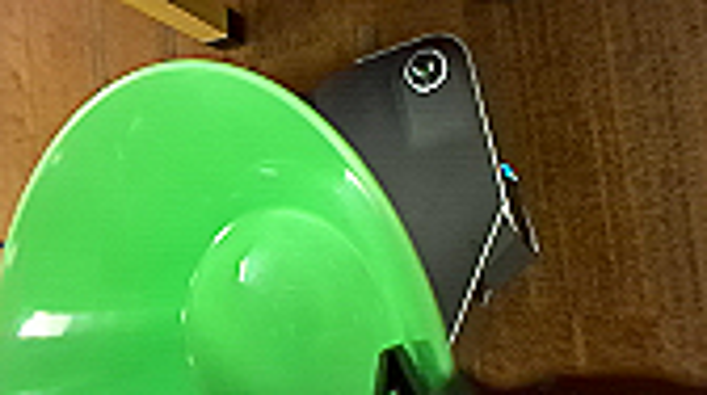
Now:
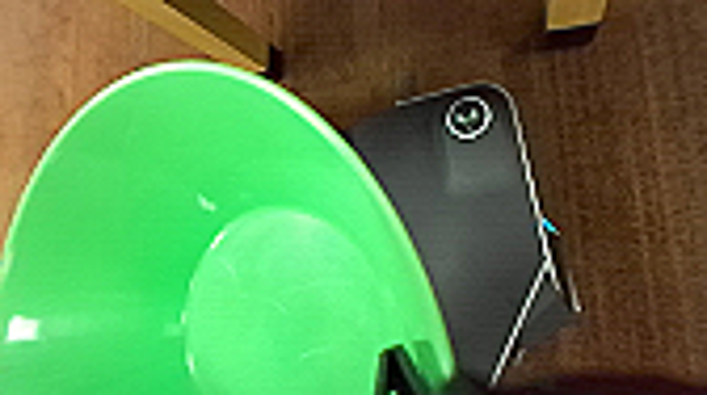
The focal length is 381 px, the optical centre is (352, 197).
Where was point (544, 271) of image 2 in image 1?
[502, 215]
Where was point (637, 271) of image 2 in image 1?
[596, 208]
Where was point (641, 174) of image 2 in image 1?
[599, 115]
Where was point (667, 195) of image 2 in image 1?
[622, 134]
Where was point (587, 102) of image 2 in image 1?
[546, 48]
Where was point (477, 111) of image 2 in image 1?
[434, 64]
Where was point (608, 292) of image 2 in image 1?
[570, 230]
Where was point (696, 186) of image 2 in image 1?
[649, 123]
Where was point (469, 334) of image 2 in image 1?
[435, 278]
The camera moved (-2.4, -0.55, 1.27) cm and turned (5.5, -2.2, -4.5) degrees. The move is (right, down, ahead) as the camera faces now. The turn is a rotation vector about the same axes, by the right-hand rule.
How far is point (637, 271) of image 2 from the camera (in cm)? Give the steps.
Same point in image 1: (596, 208)
Lens distortion: small
With the camera's turn undone = (596, 208) rotated by (-5.5, 2.2, 4.5) degrees = (617, 266)
Disparity in x = 617 - 637 = -20 px
Pixels from centre = 617 - 352 = 265 px
Depth = (focal length · move right - pixels from centre · move ahead) / disparity = (381 · (-2.4) - 265 · 1.27) / (-20) = (-914.4 - 336.55) / (-20) = -1250.95 / (-20) = 62.5 cm
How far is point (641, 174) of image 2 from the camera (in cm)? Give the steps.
Same point in image 1: (599, 115)
Lens distortion: small
With the camera's turn undone = (599, 115) rotated by (-5.5, 2.2, 4.5) degrees = (621, 171)
Disparity in x = 621 - 641 = -20 px
Pixels from centre = 621 - 352 = 269 px
Depth = (focal length · move right - pixels from centre · move ahead) / disparity = (381 · (-2.4) - 269 · 1.27) / (-20) = (-914.4 - 341.63) / (-20) = -1256.03 / (-20) = 62.8 cm
